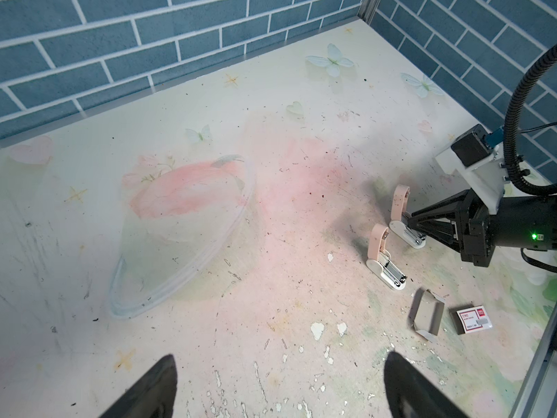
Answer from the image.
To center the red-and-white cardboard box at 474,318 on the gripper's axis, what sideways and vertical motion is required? The alignment correction needed for the red-and-white cardboard box at 474,318 in the gripper's own frame is 29.7 cm to the right and 18.4 cm down.
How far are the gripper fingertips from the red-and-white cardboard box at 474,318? Measured from the fingertips, the red-and-white cardboard box at 474,318 is 39.8 cm away.
